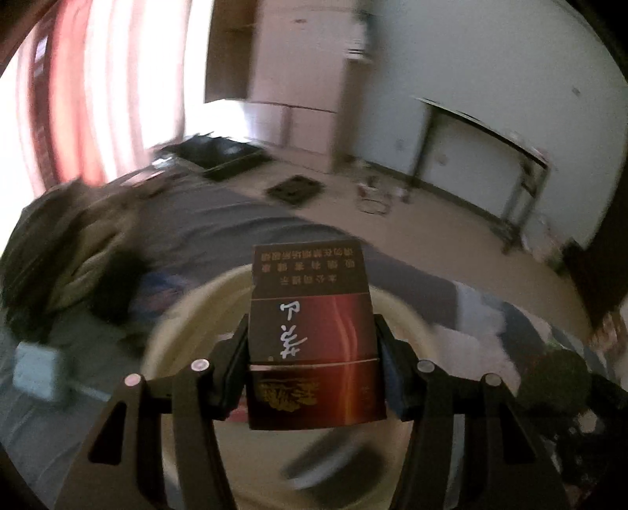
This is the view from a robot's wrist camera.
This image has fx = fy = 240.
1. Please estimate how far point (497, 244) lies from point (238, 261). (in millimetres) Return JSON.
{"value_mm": 1814}
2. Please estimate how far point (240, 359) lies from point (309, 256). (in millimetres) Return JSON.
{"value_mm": 53}
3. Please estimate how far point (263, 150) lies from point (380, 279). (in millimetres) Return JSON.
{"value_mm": 1594}
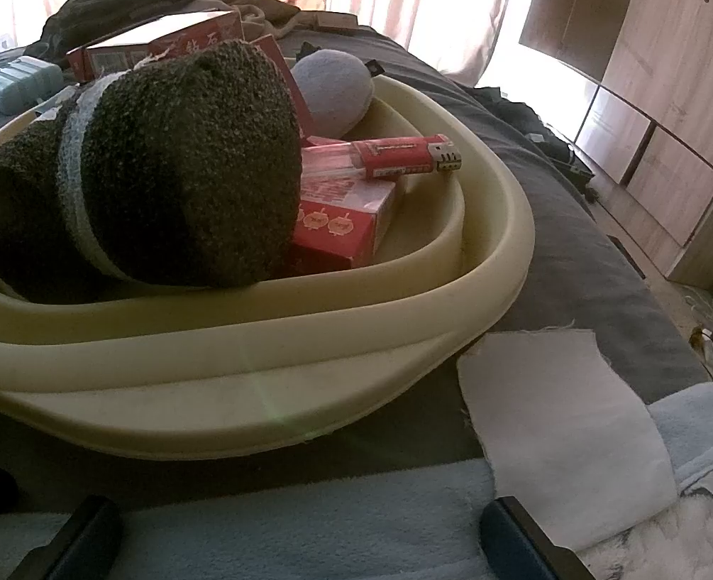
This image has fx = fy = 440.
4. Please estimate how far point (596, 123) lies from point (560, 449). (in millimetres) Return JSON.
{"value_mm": 1944}
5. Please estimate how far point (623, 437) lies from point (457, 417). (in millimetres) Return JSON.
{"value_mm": 67}
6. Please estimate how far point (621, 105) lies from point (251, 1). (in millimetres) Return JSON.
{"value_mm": 1628}
